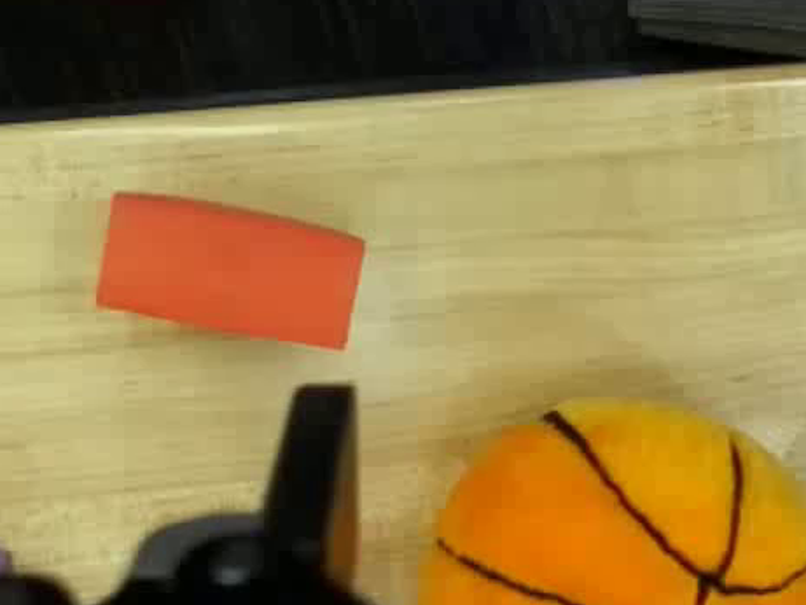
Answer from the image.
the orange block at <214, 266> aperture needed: 4.1 centimeters
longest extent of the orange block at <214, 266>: 8.2 centimeters
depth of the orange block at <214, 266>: 42.0 centimeters
